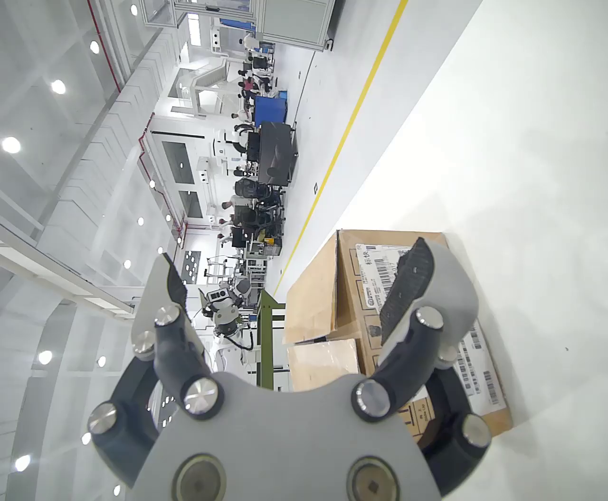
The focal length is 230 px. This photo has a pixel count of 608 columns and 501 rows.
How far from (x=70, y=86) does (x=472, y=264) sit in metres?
6.070

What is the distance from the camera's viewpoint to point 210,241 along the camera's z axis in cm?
726.2

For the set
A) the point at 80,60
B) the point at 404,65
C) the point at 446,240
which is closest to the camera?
the point at 446,240

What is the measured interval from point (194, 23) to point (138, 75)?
219.1 centimetres

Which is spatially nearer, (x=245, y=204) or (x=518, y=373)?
(x=518, y=373)

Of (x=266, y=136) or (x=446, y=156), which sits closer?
(x=446, y=156)

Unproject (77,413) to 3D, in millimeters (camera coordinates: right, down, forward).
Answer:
(-4204, 3302, 3913)

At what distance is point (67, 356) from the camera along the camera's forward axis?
390.9 cm

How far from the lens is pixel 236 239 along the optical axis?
488.6 cm

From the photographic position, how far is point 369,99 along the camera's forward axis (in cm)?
168.4

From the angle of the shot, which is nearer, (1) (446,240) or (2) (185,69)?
(1) (446,240)

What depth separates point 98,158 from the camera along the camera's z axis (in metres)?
4.153

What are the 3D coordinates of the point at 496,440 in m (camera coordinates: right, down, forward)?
(0.225, 0.223, 0.223)

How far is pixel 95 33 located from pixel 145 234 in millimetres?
4480

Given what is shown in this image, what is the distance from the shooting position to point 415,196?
36.4cm

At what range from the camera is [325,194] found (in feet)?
8.477

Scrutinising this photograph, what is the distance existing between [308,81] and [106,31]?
13.593 ft

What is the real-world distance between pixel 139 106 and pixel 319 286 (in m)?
6.582

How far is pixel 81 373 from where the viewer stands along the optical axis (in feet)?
13.666

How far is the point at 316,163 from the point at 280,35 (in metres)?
1.518

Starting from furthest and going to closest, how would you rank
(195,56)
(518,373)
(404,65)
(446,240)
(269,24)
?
(195,56)
(269,24)
(404,65)
(446,240)
(518,373)

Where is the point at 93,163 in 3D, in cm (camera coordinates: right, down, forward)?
(-383.6, -148.0, 408.4)

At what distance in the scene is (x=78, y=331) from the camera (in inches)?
166.04
